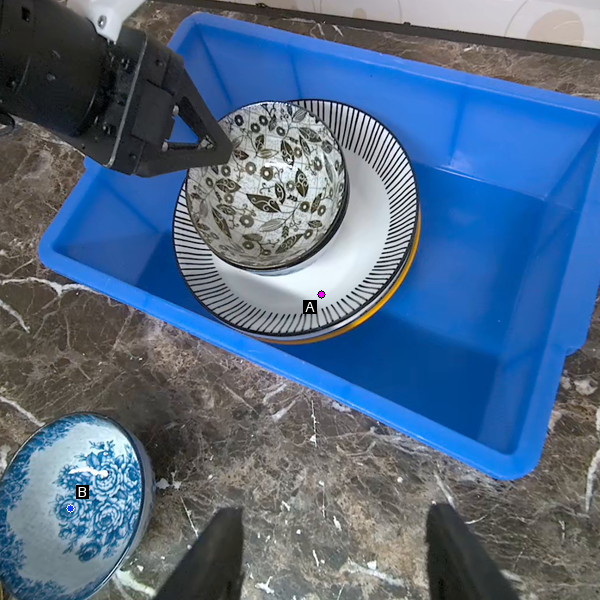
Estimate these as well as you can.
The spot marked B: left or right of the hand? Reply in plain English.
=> That's left.
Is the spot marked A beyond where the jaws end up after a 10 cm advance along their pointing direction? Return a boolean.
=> True
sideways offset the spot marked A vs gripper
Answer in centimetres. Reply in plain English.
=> 0.7 cm to the left, approximately.
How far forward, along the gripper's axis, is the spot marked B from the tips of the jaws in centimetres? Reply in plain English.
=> 15.3 cm in the pointing direction.
